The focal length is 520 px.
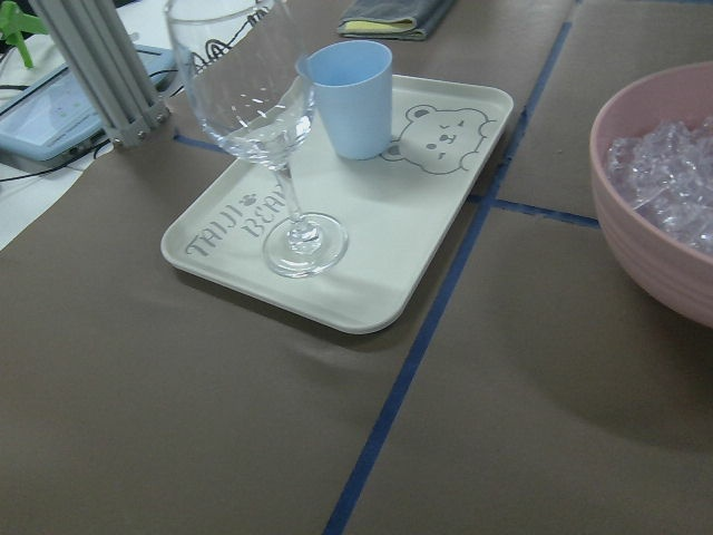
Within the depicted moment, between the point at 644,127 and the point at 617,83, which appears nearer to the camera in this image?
the point at 644,127

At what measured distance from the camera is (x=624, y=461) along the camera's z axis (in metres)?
0.28

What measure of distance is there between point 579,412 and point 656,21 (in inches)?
19.40

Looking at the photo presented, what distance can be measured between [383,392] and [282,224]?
0.593ft

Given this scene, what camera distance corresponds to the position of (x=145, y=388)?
1.185 ft

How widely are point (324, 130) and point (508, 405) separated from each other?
1.092ft

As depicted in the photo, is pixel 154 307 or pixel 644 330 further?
pixel 154 307

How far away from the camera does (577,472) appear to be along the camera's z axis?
11.17 inches

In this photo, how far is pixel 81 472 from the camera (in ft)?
1.07

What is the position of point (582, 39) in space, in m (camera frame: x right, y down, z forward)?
(0.249, -0.256, 0.573)

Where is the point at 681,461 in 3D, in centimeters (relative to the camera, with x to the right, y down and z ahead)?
(17.5, 10.4, 27.9)

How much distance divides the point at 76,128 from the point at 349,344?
0.62 meters

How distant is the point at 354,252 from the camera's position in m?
0.41

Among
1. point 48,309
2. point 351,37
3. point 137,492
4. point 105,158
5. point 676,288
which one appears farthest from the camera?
point 351,37

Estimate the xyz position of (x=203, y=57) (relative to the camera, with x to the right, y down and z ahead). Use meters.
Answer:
(-0.087, -0.120, 0.292)

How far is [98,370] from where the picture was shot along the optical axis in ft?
1.24

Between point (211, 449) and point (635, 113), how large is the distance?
0.35 m

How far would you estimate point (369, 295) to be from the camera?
383mm

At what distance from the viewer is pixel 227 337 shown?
1.244ft

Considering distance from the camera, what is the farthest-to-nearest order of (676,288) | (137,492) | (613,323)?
(613,323) → (137,492) → (676,288)

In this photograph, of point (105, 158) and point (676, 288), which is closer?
point (676, 288)

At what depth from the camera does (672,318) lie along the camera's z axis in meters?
0.34

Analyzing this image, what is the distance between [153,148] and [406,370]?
385mm
